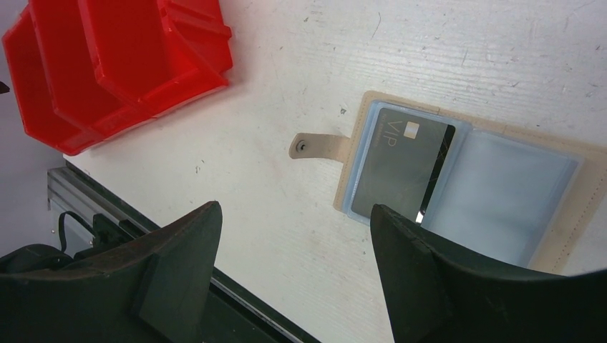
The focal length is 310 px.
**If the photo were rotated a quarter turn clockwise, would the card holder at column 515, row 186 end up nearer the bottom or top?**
bottom

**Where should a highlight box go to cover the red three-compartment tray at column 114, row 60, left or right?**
left

